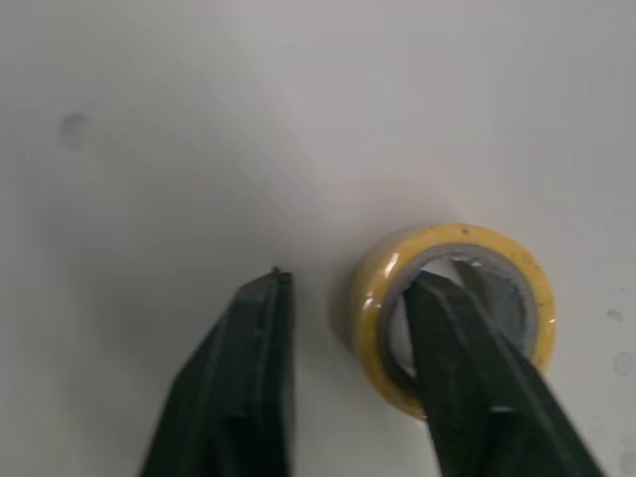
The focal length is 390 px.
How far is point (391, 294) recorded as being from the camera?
0.09 meters

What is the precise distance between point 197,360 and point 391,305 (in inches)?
1.65

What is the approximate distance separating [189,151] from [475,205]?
7.1cm

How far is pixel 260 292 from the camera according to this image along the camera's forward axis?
76mm

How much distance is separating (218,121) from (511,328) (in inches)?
3.34

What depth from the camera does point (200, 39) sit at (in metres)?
0.09

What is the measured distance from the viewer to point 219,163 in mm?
91

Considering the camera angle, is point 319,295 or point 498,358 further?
point 319,295

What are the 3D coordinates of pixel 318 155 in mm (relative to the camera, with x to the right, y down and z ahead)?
(0, -20, 94)

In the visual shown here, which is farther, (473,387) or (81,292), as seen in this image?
(81,292)

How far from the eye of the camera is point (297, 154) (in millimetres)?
94

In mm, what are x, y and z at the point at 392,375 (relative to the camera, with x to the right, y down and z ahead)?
(16, 30, 85)

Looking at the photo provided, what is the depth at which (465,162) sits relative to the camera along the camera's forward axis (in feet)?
0.32

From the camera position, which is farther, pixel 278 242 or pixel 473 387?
pixel 278 242

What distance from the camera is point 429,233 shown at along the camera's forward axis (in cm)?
8.7

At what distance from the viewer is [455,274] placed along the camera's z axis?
0.322ft

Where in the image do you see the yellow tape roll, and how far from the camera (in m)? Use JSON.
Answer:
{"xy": [468, 244], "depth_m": 0.087}

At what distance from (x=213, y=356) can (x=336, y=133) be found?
5.8 centimetres
